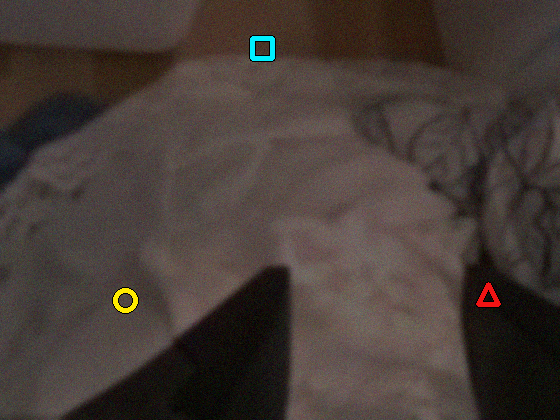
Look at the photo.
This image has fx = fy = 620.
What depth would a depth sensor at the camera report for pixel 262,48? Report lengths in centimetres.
approximately 38 cm
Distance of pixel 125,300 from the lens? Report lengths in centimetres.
approximately 24 cm
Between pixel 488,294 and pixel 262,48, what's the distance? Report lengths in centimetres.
approximately 32 cm
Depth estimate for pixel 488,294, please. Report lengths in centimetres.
approximately 9 cm
